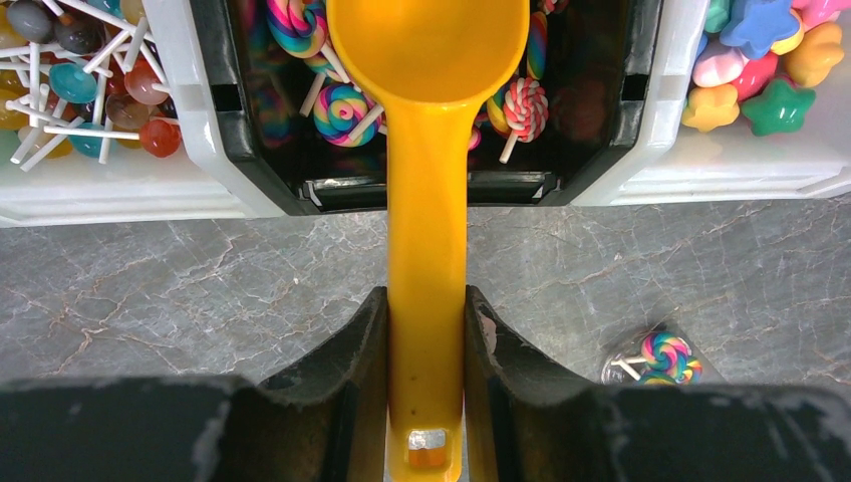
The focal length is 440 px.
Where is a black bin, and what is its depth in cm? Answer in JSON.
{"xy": [320, 178], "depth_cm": 16.5}
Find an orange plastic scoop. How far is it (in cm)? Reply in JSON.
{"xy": [430, 52], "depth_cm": 12.4}
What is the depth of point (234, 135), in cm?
13.1
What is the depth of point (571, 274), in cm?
24.0
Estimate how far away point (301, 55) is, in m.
0.16
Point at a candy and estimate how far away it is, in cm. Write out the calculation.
Pixel: (775, 109)
Edge pixels: (765, 88), (797, 130)
Size in pixels = sqrt((797 - 765)**2 + (130 - 88)**2) = 53 px
True size ~ 2.2 cm
Depth = focal length * true size / size in pixels = 440 * 2.2 / 53 = 18.3 cm
